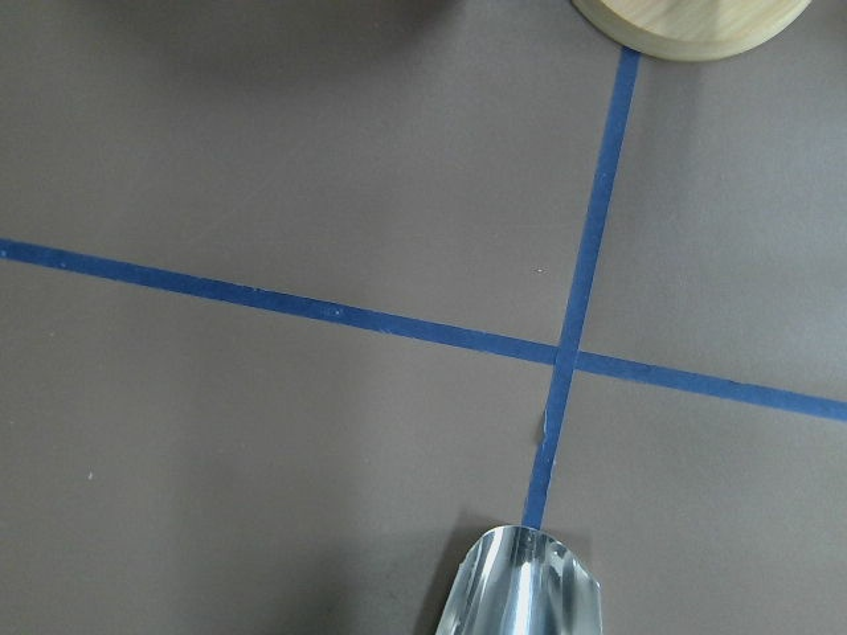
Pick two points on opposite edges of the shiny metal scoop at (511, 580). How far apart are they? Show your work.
Real span ≈ 7.3 cm
Edges: (455, 580), (594, 580)
Apparent span = 594 − 455 = 139 px
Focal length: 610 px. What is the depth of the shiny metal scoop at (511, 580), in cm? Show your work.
Distance = focal length × real span / apparent span = 610 × 7.3 / 139 = 32.0 cm
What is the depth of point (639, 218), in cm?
31.4
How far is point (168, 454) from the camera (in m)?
0.313
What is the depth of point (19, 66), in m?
0.304
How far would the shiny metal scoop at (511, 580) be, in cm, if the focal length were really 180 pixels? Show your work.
Distance = focal length × real span / apparent span = 180 × 7.3 / 139 = 9.5 cm
